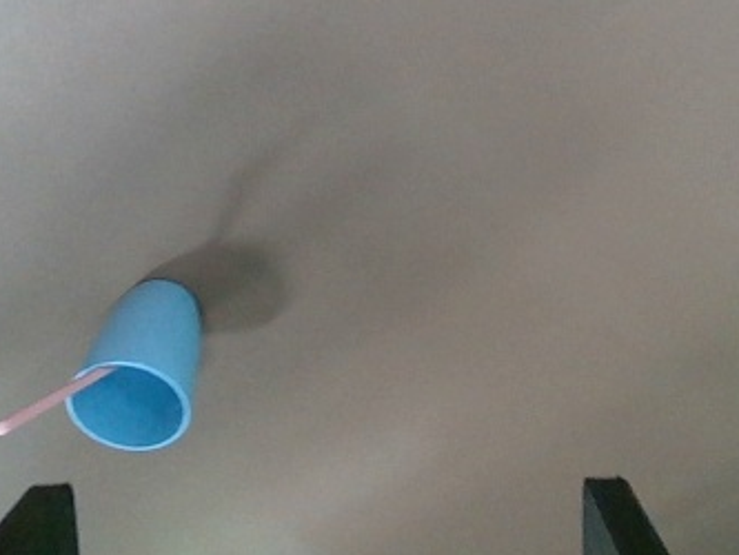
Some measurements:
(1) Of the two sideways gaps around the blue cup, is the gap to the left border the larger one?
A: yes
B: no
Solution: B
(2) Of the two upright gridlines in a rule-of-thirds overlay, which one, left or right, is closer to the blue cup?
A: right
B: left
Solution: B
